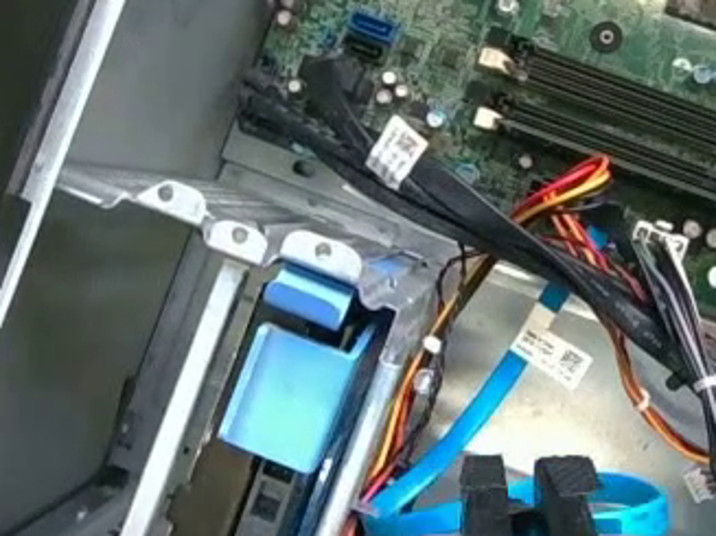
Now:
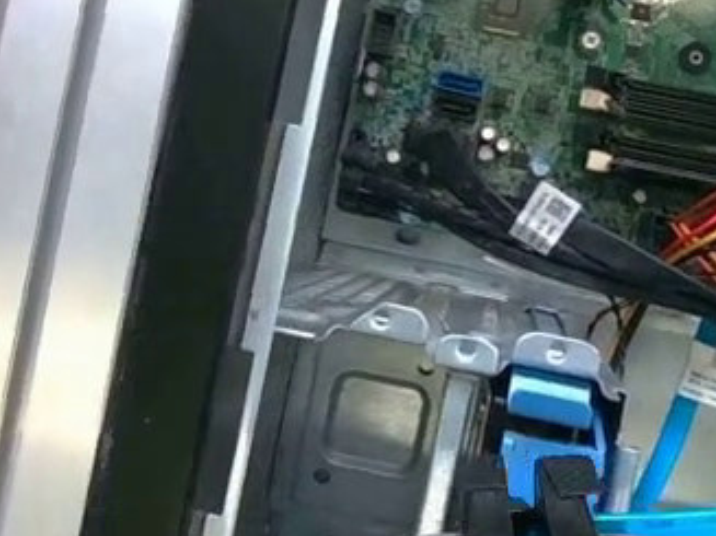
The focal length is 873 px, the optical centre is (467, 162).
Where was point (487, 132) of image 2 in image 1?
[388, 76]
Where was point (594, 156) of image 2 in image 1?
[482, 113]
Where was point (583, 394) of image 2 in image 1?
[343, 299]
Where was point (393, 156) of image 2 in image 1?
[295, 85]
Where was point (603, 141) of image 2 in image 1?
[496, 100]
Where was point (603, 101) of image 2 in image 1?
[501, 62]
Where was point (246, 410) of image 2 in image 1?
[15, 255]
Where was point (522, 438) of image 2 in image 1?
[277, 330]
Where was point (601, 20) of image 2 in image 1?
out of view
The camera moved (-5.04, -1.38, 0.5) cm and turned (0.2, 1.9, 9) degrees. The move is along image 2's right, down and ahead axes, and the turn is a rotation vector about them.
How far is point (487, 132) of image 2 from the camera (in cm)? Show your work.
Match in image 1: (388, 76)
Lens distortion: small
With the camera's turn undone = (388, 76) rotated by (-0.2, -1.9, -9) degrees = (347, 94)
Shift in x = 347 - 487 = -140 px
Pixels from centre = 347 - 467 = -120 px
Depth = (focal length · move right - pixels from centre · move ahead) / shift = (873 · (-5.04) - (-120) · 0.5) / (-140) = (-4399.92 - (-60)) / (-140) = -4339.92 / (-140) = 31.0 cm
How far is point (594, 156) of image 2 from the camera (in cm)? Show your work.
Match in image 1: (482, 113)
Lens distortion: small
With the camera's turn undone = (482, 113) rotated by (-0.2, -1.9, -9) degrees = (446, 117)
Shift in x = 446 - 594 = -148 px
Pixels from centre = 446 - 467 = -21 px
Depth = (focal length · move right - pixels from centre · move ahead) / shift = (873 · (-5.04) - (-21) · 0.5) / (-148) = (-4399.92 - (-10.5)) / (-148) = -4389.42 / (-148) = 29.7 cm
